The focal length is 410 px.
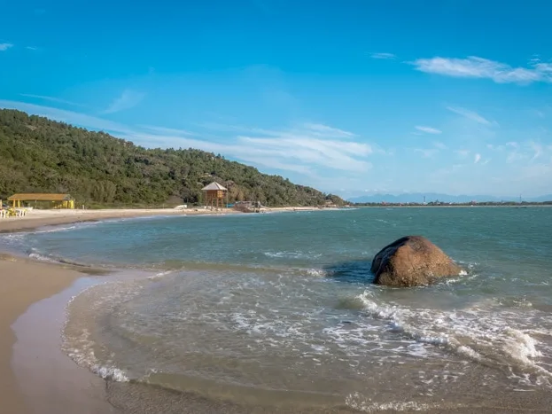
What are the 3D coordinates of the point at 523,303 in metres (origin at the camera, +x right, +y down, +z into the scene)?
(5.66, 2.21, 9.16)

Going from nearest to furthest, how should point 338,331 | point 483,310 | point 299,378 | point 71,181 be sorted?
point 299,378
point 338,331
point 483,310
point 71,181

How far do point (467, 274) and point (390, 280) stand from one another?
3.18 m

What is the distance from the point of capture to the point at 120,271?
13746 mm

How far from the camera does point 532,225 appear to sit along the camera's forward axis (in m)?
38.1

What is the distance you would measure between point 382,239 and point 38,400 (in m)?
21.6

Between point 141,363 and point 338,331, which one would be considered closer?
point 141,363

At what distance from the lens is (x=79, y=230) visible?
31846mm

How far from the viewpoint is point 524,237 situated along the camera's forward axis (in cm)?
2574

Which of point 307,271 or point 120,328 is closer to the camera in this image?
point 120,328

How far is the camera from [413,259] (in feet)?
38.0

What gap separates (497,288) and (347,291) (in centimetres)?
411

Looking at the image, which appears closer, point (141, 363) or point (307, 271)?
point (141, 363)

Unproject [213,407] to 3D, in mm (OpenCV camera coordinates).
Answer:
(-669, 2170, 4409)

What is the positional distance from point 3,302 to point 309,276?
8.00m

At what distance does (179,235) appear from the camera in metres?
28.0

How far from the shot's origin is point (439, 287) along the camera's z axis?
10822 millimetres

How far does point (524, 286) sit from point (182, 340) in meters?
9.40

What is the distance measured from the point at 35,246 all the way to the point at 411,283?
61.1 feet

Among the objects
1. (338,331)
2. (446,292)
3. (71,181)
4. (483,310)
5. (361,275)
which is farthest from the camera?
(71,181)

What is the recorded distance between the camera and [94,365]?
5.53 metres

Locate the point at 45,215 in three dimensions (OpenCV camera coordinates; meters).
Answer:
(-27.30, 1.07, 48.75)

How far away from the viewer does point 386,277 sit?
37.1 ft
